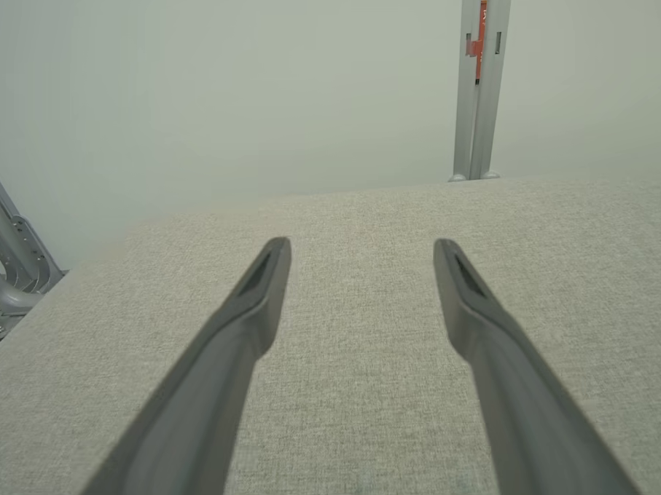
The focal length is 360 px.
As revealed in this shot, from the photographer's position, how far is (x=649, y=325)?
8.33 inches

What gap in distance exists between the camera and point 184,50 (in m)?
0.613

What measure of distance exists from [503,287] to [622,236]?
128 millimetres

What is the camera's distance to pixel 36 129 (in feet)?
2.307

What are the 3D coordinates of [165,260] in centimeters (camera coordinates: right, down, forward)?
(-16.0, 1.2, 35.8)

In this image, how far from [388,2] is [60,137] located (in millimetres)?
674

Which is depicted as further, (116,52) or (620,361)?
(116,52)

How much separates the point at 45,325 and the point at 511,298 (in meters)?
0.376

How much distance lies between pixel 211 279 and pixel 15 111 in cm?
68.6

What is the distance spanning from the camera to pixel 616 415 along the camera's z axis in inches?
6.90

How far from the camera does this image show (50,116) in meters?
0.688

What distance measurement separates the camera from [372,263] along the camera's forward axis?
0.300 m

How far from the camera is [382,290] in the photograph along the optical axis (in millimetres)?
271

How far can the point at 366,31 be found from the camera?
58.2cm

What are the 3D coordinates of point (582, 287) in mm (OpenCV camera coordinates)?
(179, 29, 244)

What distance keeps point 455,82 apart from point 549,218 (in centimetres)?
40.8

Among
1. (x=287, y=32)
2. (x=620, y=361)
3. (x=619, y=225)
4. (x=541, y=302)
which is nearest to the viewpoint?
(x=620, y=361)

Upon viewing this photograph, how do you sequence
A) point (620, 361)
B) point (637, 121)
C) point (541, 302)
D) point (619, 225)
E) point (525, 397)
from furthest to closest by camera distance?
point (637, 121)
point (619, 225)
point (541, 302)
point (620, 361)
point (525, 397)

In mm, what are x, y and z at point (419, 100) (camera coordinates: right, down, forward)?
(165, -273, 644)

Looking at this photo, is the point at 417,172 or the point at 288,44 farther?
the point at 417,172

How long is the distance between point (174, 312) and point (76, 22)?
61.0 cm

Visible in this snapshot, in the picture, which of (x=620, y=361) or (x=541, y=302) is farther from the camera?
(x=541, y=302)

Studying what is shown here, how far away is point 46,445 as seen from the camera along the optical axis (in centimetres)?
21.5
